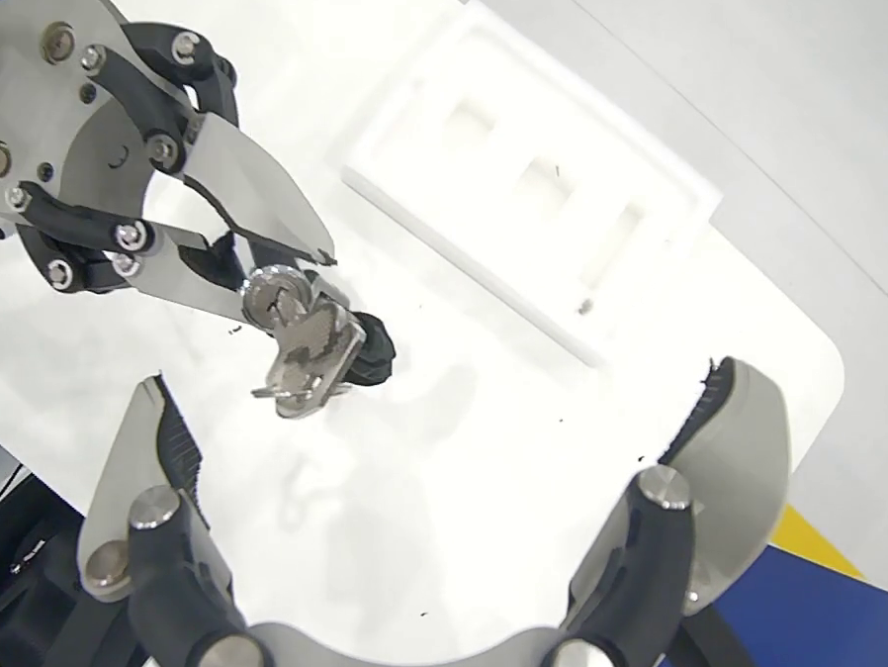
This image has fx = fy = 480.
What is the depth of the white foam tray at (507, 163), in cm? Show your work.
Actual span ≈ 30.3 cm
Opposite edges: (398, 82), (663, 280)
Apparent span = √((663 − 398)² + (280 − 82)²) = 331 px
Distance from the camera = focal length × actual span / apparent span = 480 × 30.3 / 331 = 43.9 cm
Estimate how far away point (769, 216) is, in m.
1.149
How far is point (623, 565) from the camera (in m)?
0.072
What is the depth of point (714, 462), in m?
0.082
